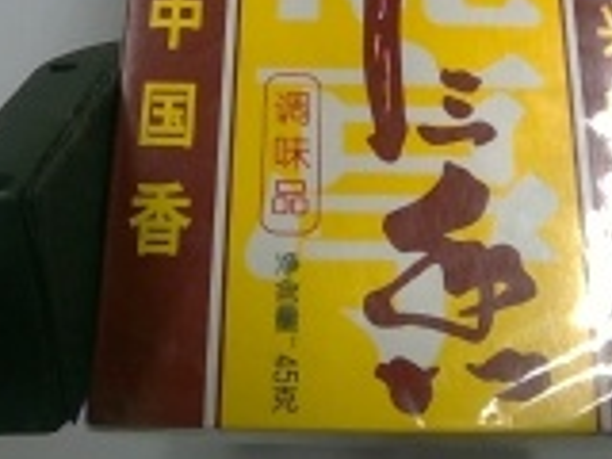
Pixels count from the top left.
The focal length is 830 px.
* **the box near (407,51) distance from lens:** 8.0 cm
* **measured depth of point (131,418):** 7.3 cm
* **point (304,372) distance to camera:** 7.3 cm
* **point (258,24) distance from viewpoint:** 8.0 cm
